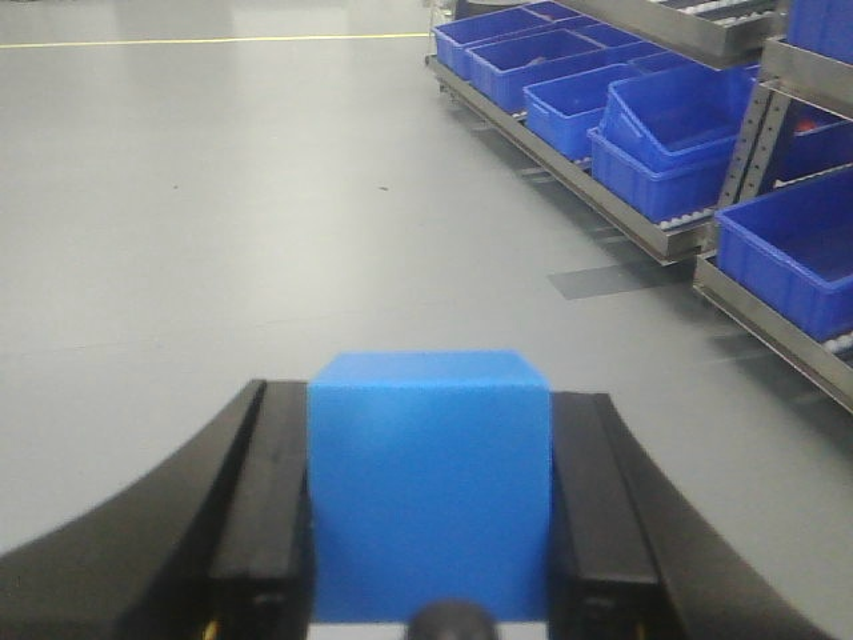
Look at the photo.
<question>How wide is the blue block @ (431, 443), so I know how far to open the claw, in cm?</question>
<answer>3.5 cm</answer>
